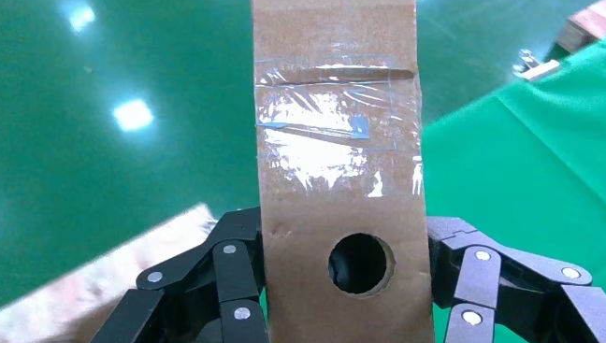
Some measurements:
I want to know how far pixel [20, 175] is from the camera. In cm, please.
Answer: Maybe 55.6 cm.
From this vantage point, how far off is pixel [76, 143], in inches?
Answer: It's roughly 22.7 in from the lens.
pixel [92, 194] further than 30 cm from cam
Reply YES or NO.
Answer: YES
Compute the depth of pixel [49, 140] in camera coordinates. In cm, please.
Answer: Roughly 57.5 cm.
